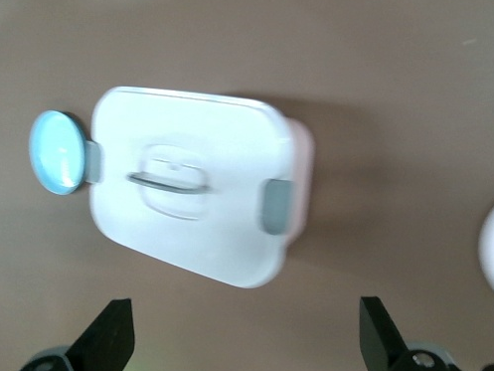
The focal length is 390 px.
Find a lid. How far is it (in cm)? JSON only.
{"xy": [56, 141], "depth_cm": 82.9}
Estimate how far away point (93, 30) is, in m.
0.764
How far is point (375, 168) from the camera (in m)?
0.545
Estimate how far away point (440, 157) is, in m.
0.505
